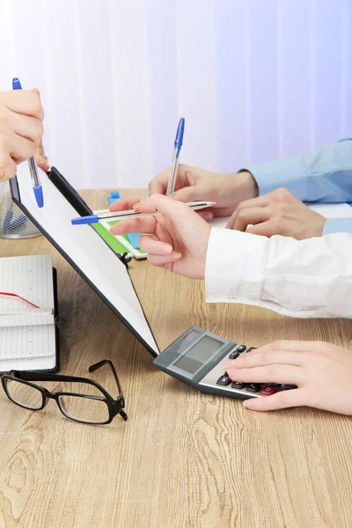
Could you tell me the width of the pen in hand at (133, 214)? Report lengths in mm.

Around 8 mm

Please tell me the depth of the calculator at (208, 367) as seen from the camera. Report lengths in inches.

Around 38.6 in

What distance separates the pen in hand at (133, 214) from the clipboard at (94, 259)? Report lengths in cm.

Around 9.1 cm

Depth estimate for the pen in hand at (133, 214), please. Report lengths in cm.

Around 111.1 cm

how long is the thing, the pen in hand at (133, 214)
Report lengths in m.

Around 0.156 m

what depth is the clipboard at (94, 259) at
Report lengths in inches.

Around 41.1 in

